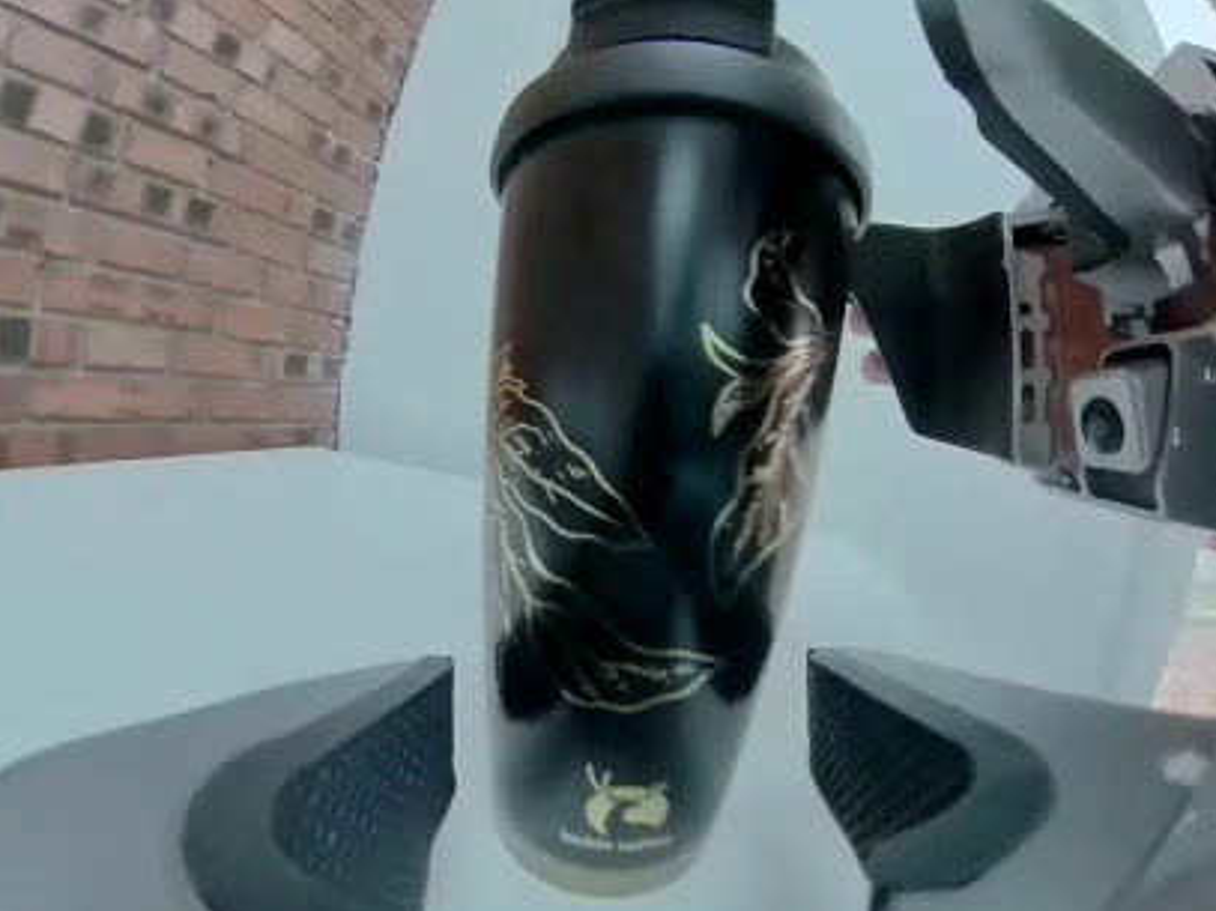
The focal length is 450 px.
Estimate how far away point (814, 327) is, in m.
0.077
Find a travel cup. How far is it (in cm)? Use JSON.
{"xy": [664, 461], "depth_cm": 7.4}
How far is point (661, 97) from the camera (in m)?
0.065
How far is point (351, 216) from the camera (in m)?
0.659
